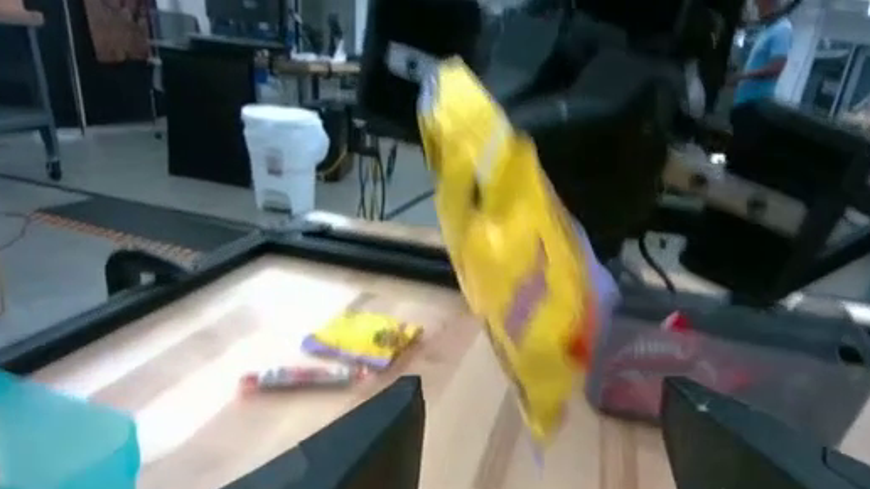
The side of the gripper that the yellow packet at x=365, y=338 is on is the left.
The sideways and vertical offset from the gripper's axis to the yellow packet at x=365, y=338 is 4.6 in to the left and 4.8 in down.
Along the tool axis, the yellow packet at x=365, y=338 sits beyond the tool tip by 12.3 in.
